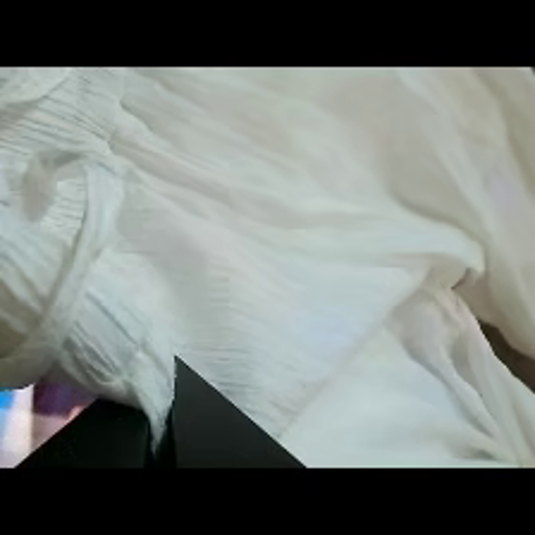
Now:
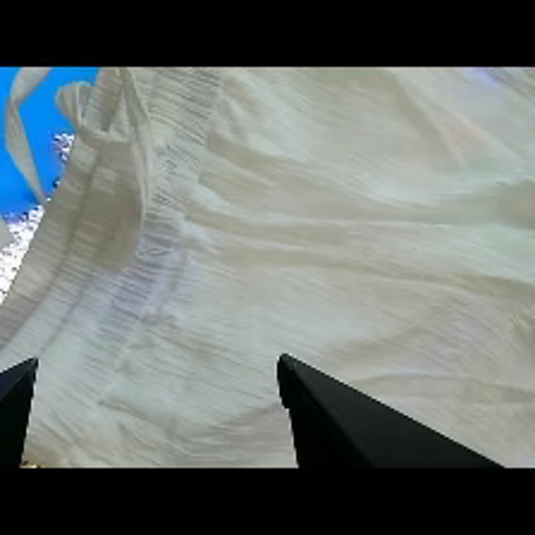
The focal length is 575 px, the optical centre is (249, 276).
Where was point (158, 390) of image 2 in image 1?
out of view
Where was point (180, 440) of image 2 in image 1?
out of view
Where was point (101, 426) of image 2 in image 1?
out of view
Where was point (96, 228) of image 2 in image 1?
out of view
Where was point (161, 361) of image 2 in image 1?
out of view
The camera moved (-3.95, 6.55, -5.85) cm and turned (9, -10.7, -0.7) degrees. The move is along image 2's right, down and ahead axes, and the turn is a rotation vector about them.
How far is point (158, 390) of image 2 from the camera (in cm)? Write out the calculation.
Same point in image 1: out of view, so can't triangulate
Estimated depth ≈ 31.5 cm
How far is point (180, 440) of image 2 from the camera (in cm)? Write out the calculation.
Same point in image 1: out of view, so can't triangulate
Estimated depth ≈ 32.0 cm
